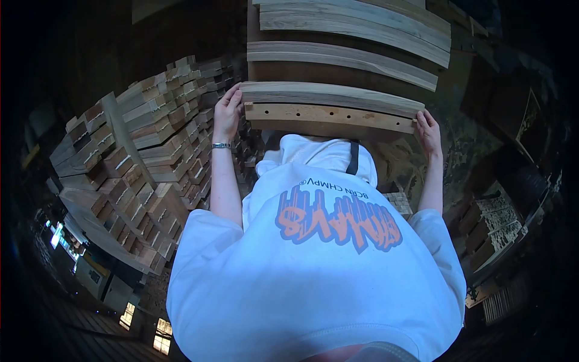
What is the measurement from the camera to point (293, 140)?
46.5cm

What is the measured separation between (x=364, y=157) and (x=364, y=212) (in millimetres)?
234

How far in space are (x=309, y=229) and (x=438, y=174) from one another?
0.40 m

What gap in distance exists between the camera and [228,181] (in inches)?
15.99

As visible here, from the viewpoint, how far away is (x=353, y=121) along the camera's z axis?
42.2 cm

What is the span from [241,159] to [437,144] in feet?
2.16

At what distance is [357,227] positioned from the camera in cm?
22.7

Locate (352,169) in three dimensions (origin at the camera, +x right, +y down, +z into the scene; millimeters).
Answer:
(129, -30, 391)

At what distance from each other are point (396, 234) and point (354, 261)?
8.8cm

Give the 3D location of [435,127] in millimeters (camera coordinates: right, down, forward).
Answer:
(387, -151, 377)

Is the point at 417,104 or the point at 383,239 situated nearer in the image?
the point at 383,239

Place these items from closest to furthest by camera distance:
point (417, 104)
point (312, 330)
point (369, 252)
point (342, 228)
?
1. point (312, 330)
2. point (369, 252)
3. point (342, 228)
4. point (417, 104)

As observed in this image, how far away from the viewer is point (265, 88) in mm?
381

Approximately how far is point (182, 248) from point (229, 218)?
0.14 meters

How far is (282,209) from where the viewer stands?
0.860 feet

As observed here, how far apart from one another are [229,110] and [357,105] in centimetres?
29.6

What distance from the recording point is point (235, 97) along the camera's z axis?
0.38 meters

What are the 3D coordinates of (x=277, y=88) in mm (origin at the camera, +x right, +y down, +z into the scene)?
(-37, -213, 379)

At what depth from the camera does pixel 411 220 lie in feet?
1.23

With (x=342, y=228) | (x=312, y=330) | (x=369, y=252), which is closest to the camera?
(x=312, y=330)

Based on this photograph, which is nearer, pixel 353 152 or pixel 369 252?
pixel 369 252

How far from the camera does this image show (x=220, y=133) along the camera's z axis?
0.40 meters

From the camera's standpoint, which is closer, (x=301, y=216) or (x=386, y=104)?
(x=301, y=216)
